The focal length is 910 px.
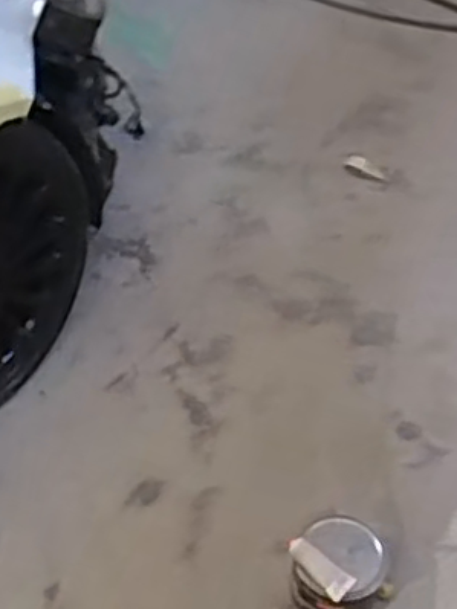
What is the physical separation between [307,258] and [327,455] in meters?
0.52

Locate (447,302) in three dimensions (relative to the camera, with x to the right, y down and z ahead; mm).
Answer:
(469, 1, 2015)

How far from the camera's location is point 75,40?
5.565 ft

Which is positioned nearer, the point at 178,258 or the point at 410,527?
the point at 410,527

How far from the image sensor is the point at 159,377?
6.048ft

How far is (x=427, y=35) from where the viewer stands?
2643 mm

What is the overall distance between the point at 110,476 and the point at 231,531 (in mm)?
284

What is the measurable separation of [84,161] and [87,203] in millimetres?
83

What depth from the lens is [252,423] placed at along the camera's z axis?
178.7 centimetres

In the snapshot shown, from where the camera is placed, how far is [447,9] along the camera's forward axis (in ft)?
8.88

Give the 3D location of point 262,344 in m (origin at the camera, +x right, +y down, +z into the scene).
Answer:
(0.070, 0.084, 1.909)

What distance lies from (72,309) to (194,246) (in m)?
0.34

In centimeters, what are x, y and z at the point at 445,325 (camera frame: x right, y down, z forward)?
(45.7, 4.9, 197.2)

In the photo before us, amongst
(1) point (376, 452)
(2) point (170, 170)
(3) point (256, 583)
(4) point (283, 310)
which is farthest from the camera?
(2) point (170, 170)

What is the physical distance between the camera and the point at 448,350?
6.298 ft

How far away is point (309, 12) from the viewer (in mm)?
2672

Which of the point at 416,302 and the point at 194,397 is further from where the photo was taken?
the point at 416,302

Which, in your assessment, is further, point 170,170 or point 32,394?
point 170,170

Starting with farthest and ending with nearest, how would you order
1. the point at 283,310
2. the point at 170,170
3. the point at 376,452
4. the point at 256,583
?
the point at 170,170, the point at 283,310, the point at 376,452, the point at 256,583

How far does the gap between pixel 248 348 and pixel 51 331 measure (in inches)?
16.12

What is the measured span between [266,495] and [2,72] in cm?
87.1

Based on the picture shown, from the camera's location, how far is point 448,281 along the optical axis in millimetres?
2055

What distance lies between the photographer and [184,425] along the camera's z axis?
1.79 m
